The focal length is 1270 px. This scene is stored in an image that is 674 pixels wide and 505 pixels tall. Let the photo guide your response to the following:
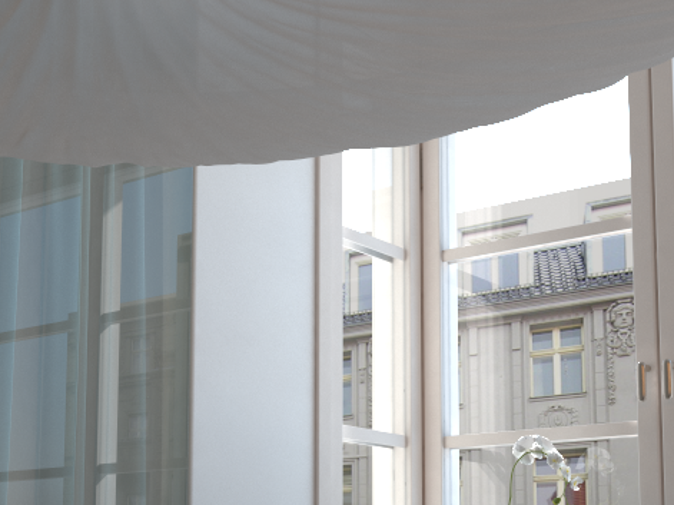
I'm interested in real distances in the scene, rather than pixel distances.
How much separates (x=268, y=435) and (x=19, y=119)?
1.76 m

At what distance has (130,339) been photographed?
105 inches

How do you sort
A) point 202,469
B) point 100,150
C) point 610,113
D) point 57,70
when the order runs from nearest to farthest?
point 57,70
point 100,150
point 202,469
point 610,113

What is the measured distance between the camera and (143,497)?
262cm

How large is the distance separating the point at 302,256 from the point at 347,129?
1.83 meters

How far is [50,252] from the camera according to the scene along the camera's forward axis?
8.29ft

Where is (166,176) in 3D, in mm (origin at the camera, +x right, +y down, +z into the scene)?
(-379, -166, 2845)

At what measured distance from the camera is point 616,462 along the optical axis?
62.3 metres

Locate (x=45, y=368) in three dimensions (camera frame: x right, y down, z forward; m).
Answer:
(-0.57, 0.23, 2.46)

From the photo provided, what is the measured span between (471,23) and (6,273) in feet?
4.98

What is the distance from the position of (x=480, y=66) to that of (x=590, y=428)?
7.12ft

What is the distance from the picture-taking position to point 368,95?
129 cm

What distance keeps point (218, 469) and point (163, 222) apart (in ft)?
1.86

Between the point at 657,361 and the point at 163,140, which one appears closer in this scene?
the point at 163,140

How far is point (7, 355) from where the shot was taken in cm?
239

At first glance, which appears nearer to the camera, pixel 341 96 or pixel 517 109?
pixel 341 96

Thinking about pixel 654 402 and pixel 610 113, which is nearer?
pixel 654 402

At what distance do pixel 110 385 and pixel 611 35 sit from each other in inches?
64.2

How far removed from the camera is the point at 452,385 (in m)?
41.0

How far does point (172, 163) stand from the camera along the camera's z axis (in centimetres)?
155

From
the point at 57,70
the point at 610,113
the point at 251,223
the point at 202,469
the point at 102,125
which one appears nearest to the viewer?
the point at 57,70

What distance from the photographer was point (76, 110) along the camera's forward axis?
131 cm

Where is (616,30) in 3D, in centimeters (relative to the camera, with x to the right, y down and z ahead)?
(25, -20, 121)
